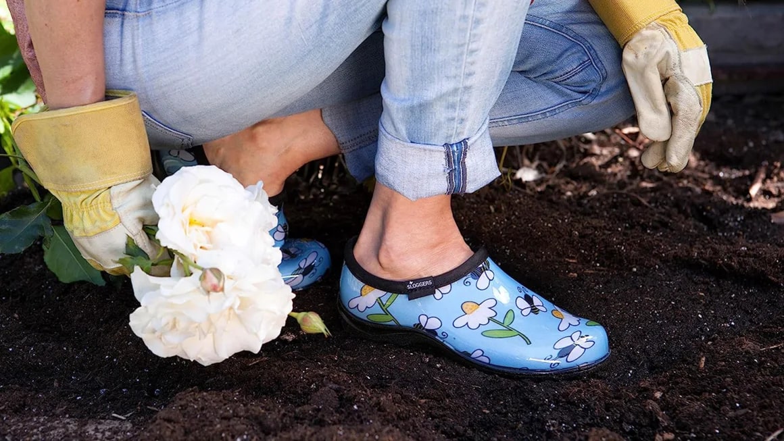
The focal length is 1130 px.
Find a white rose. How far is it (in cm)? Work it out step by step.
Location: (209, 314)
Edge pixels: (130, 319), (290, 309)
Apparent size = sqrt((290 - 130)^2 + (319 - 309)^2) = 160 px
Actual size: about 13.6 cm
Depth = focal length * actual size / apparent size = 1130 * 13.6 / 160 = 96.0 cm
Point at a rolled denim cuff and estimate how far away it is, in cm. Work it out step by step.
Location: (435, 165)
Edge pixels: (376, 167), (496, 163)
Apparent size = sqrt((496 - 376)^2 + (167 - 163)^2) = 120 px
Actual size: about 11.2 cm
Depth = focal length * actual size / apparent size = 1130 * 11.2 / 120 = 105.5 cm
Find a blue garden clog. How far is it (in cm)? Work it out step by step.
Location: (473, 319)
Edge pixels: (341, 288), (609, 352)
Apparent size = sqrt((609 - 341)^2 + (352 - 288)^2) = 276 px
Actual size: about 27.3 cm
Depth = focal length * actual size / apparent size = 1130 * 27.3 / 276 = 111.8 cm
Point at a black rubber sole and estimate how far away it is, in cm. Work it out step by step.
Location: (434, 342)
Edge pixels: (344, 323), (596, 367)
Apparent size = sqrt((596 - 344)^2 + (367 - 323)^2) = 256 px
Actual size: about 25.9 cm
Depth = focal length * actual size / apparent size = 1130 * 25.9 / 256 = 114.3 cm
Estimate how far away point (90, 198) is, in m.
1.007
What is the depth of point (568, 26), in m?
1.179
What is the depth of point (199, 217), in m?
0.952
